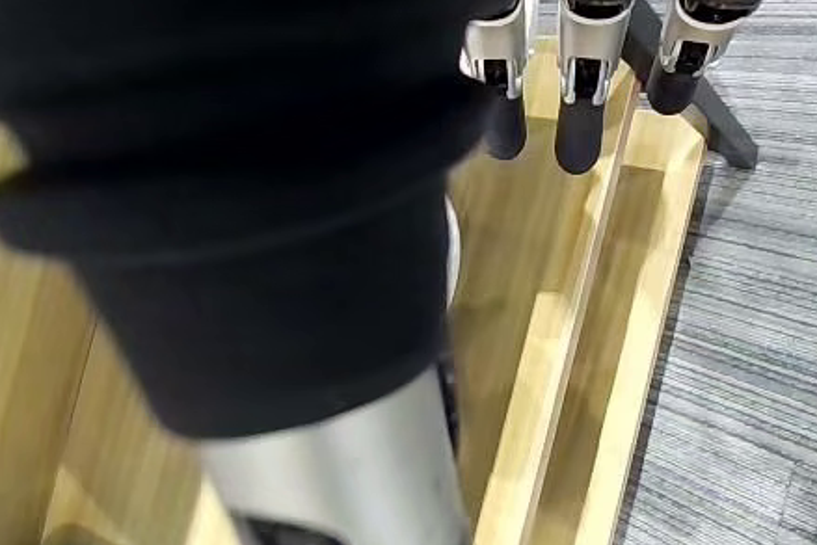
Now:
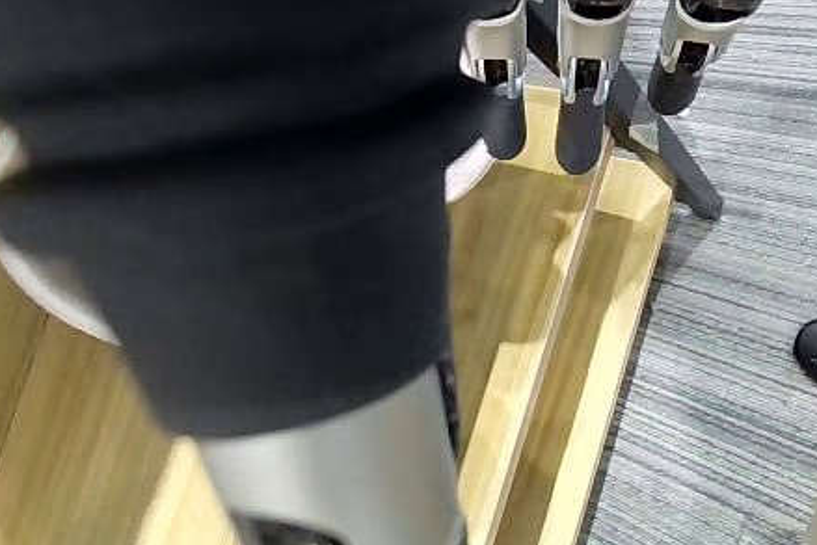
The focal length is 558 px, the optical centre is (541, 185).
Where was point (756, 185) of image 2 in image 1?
[793, 129]
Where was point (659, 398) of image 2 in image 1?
[702, 351]
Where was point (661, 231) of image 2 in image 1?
[695, 183]
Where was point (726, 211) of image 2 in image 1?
[762, 158]
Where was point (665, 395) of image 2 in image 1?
[707, 348]
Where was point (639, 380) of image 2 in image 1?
[679, 334]
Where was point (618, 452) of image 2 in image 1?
[663, 406]
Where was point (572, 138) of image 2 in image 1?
on the gripper
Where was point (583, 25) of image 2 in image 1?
on the gripper
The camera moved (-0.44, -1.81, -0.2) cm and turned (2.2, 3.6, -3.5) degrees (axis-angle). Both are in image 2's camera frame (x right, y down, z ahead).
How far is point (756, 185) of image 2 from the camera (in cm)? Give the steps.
Same point in image 1: (793, 129)
Lens distortion: small
With the camera's turn undone = (793, 129) rotated by (-2.2, -3.6, 3.5) degrees = (754, 166)
Disparity in y = 166 - 185 = -19 px
Pixels from centre = 166 - 185 = -19 px
Depth = (focal length × move down - pixels from centre × move ahead) / disparity = (558 × (-1.81) - (-19) × (-0.2)) / (-19) = (-1009.98 - 3.8) / (-19) = -1013.78 / (-19) = 53.4 cm
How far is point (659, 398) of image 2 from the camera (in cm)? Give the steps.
Same point in image 1: (702, 351)
Lens distortion: small
With the camera's turn undone = (702, 351) rotated by (-2.2, -3.6, 3.5) degrees = (655, 380)
Disparity in y = 380 - 398 = -18 px
Pixels from centre = 380 - 185 = 195 px
Depth = (focal length × move down - pixels from centre × move ahead) / disparity = (558 × (-1.81) - 195 × (-0.2)) / (-18) = (-1009.98 - (-39)) / (-18) = -970.98 / (-18) = 53.9 cm
